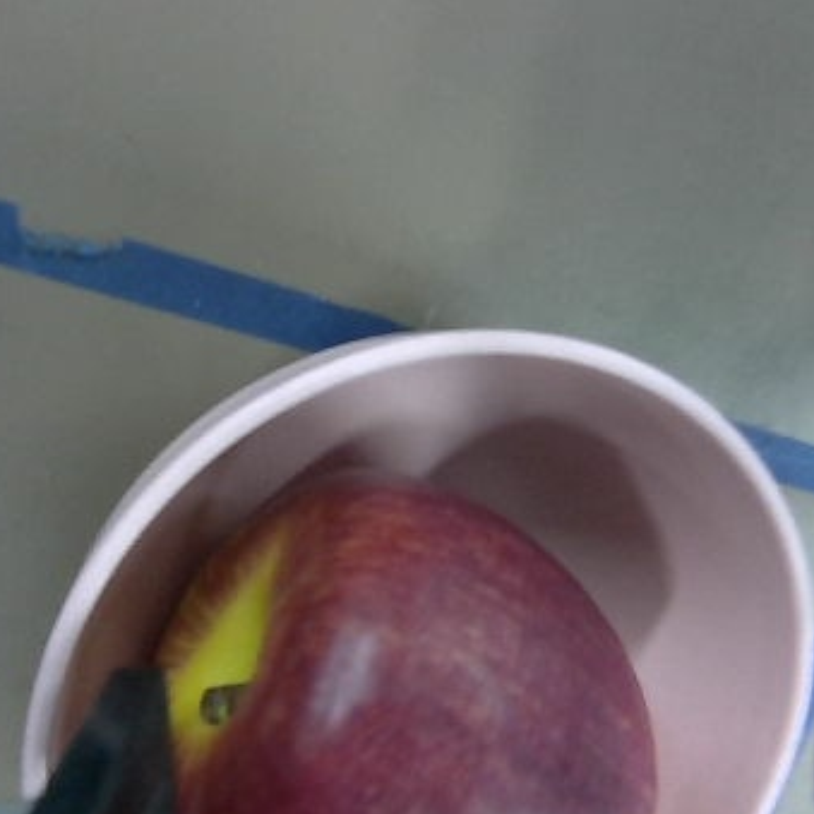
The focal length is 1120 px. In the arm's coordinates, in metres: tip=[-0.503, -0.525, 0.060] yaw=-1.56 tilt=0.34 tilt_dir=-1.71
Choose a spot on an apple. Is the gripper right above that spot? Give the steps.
Apple: pixel (416, 735)
Going straight down, the gripper lands at: (491, 705)
Gap right in the picture ≈ -0.014 m
Gap up in the picture ≈ 0.001 m
Picture right, in the arm's axes = (cos(yaw), sin(yaw)) = (cos(-1.56), sin(-1.56)) = (0.011, -1.000)
Picture up, in the arm's axes = (-sin(yaw), cos(yaw)) = (1.000, 0.011)
Move = gap right × picture right + gap up × picture up = -0.014 × (0.011, -1.000) + 0.001 × (1.000, 0.011) = (0.001, 0.014) m
New position = tip + move = (-0.503, -0.525) + (0.001, 0.014) = (-0.502, -0.511) m
Distance to move = √(0.001² + 0.014²) = 0.014 m
Lined up (within 0.02 m)? 0.014 < 0.02, so yes
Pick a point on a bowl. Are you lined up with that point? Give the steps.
Bowl: pixel (575, 438)
Going straight down, the gripper lands at: (491, 705)
Gap right in the picture ≈ 0.026 m
Gap up in the picture ≈ 0.030 m
Picture right, in the arm's axes = (cos(yaw), sin(yaw)) = (cos(-1.56), sin(-1.56)) = (0.011, -1.000)
Picture up, in the arm's axes = (-sin(yaw), cos(yaw)) = (1.000, 0.011)
Move = gap right × picture right + gap up × picture up = 0.026 × (0.011, -1.000) + 0.030 × (1.000, 0.011) = (0.030, -0.026) m
New position = tip + move = (-0.503, -0.525) + (0.030, -0.026) = (-0.473, -0.551) m
Distance to move = √(0.030² + (-0.026)²) = 0.040 m
Lined up (within 0.02 m)? 0.040 ≥ 0.02, so no
